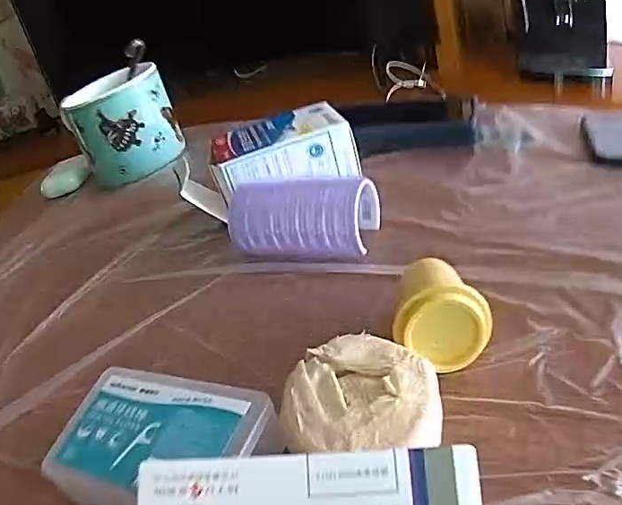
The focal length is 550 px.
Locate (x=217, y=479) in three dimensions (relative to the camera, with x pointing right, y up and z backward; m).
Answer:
(-0.025, -0.060, -0.137)

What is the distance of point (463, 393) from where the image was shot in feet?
0.633

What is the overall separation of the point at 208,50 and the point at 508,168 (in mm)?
1420

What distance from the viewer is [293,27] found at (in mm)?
1452

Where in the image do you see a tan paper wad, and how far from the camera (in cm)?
(364, 394), 17.3 cm

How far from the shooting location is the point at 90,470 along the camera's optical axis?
0.171 meters

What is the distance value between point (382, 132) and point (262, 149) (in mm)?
95

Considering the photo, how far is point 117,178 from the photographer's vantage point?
0.432 m

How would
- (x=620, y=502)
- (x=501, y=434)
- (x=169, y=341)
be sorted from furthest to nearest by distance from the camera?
(x=169, y=341) → (x=501, y=434) → (x=620, y=502)

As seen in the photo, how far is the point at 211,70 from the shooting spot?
1.598m

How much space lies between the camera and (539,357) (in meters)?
0.199

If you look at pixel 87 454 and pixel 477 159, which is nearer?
pixel 87 454

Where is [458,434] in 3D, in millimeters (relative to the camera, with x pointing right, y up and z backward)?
(51, -61, -179)

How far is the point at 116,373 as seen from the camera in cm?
21.0

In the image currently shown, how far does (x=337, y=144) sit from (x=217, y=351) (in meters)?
0.140

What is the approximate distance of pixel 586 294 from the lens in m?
0.221

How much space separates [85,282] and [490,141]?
10.80 inches

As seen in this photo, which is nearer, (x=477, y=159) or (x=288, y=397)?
(x=288, y=397)
